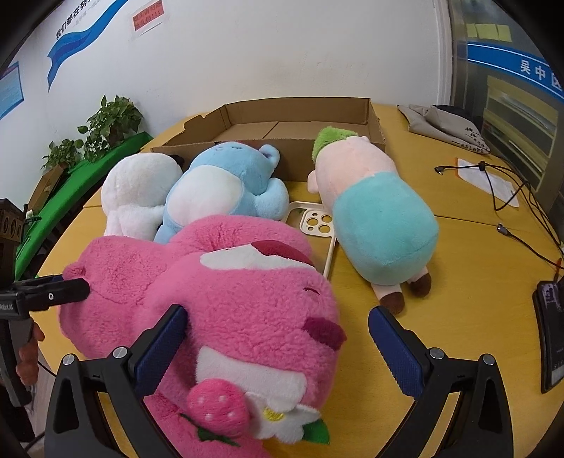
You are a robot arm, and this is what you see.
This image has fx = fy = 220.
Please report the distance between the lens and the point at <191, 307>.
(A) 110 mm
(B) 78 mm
(A) 110 mm
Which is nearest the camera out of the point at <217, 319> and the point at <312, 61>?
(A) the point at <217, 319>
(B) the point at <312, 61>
(A) the point at <217, 319>
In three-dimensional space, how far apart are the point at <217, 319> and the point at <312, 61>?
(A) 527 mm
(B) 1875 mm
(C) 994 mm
(C) 994 mm
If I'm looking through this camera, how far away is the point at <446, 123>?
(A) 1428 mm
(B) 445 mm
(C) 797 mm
(B) 445 mm
